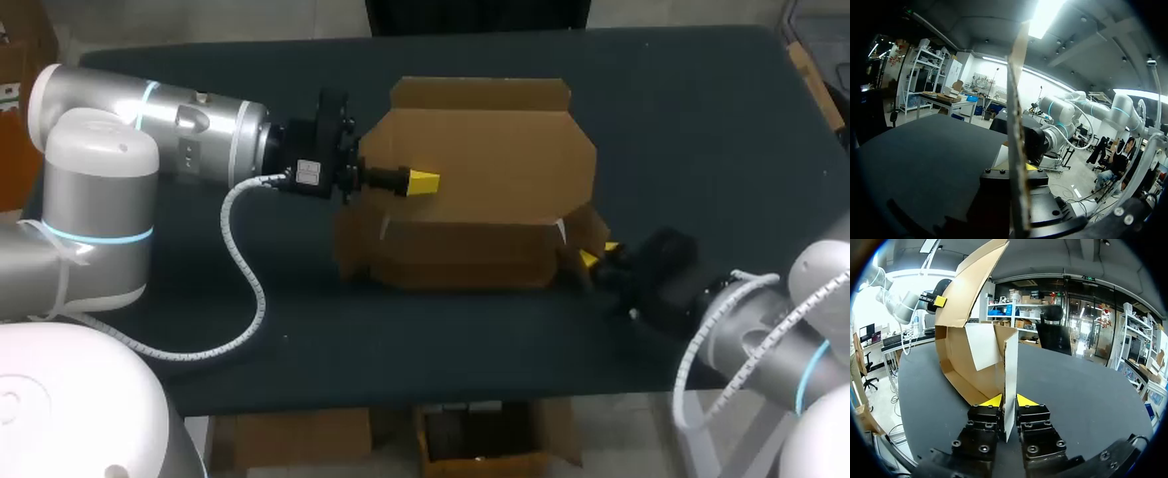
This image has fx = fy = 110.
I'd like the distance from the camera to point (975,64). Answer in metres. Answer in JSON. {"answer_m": 4.18}
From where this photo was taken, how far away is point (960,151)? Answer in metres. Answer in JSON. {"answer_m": 0.38}
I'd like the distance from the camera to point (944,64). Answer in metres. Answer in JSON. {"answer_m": 2.59}
